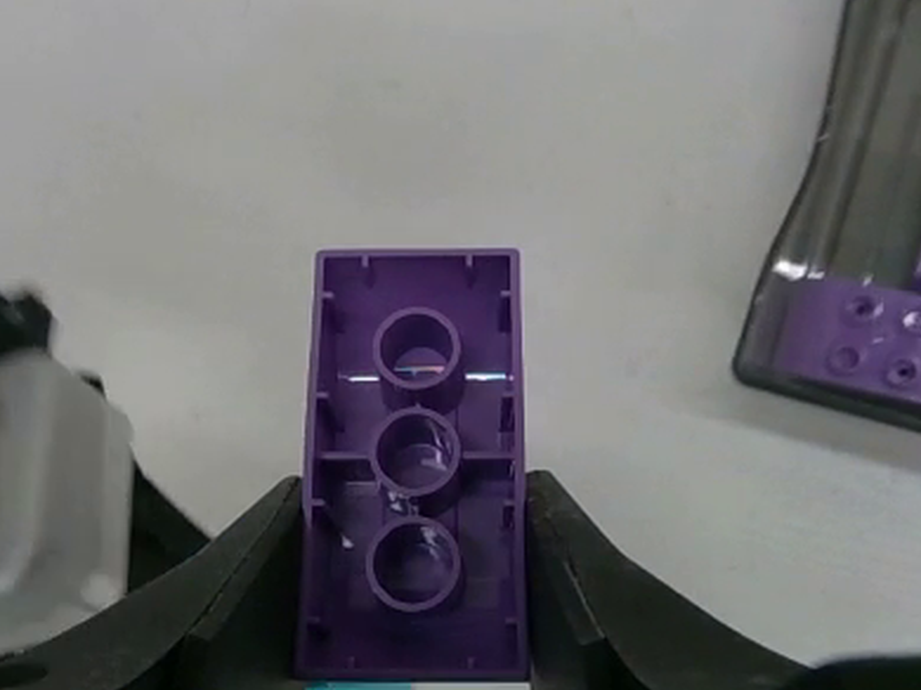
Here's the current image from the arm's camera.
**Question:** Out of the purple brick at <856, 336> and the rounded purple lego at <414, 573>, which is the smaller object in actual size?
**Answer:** rounded purple lego

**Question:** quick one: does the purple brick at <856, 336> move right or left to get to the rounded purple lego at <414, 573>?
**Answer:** left

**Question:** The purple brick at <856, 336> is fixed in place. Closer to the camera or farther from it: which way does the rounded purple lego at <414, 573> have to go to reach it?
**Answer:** farther

